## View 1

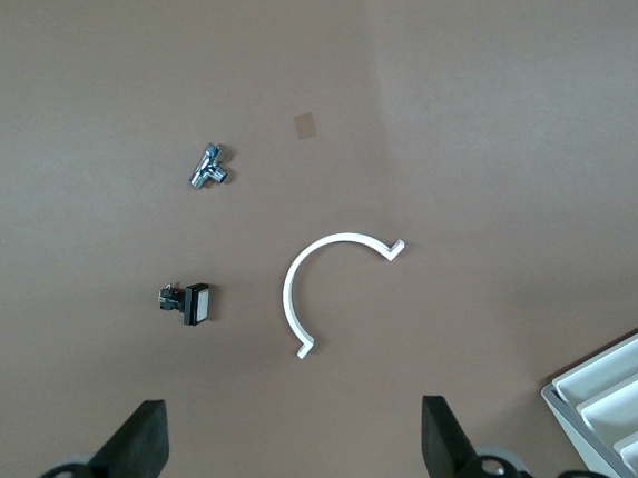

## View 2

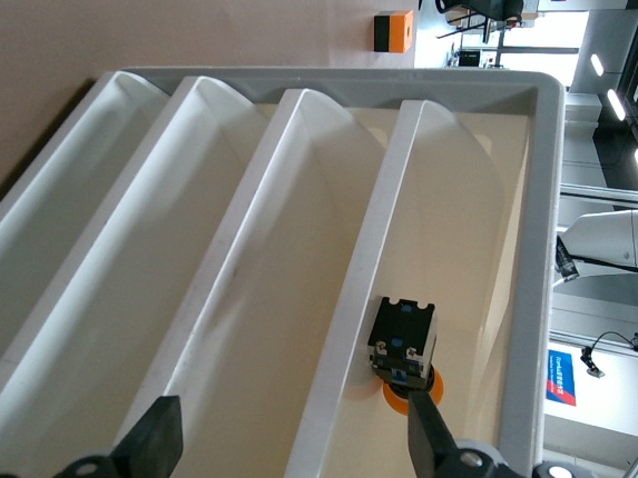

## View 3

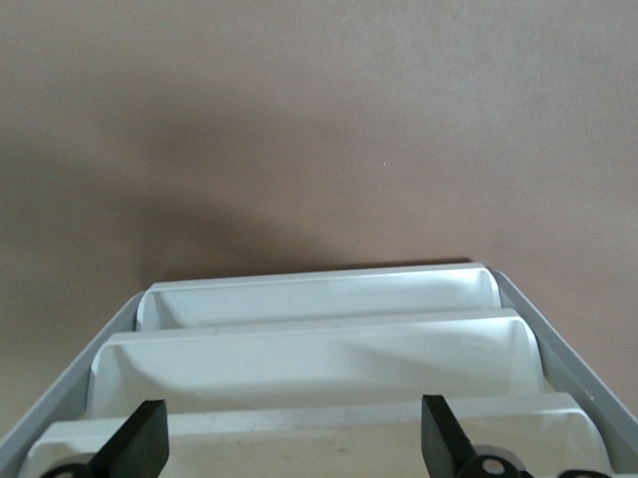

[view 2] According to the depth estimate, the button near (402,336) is 21.9 centimetres from the camera.
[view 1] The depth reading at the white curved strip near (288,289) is 55.0 centimetres.
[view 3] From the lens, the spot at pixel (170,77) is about 27.9 centimetres away.
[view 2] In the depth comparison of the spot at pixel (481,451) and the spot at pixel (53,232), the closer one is the spot at pixel (481,451).
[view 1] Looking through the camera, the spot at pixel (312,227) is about 55.4 centimetres away.
